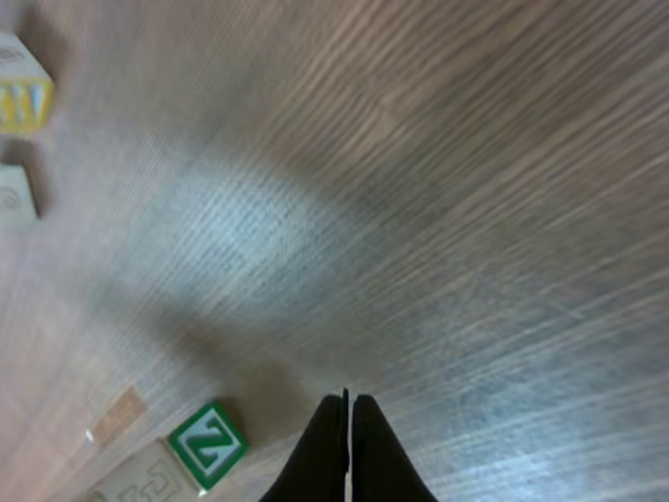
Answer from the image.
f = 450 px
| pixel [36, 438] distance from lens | 36.0 centimetres. |
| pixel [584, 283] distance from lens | 11.6 centimetres. |
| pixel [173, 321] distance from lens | 21.5 centimetres. |
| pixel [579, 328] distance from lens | 12.1 centimetres. |
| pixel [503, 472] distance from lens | 14.8 centimetres. |
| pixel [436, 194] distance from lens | 13.0 centimetres. |
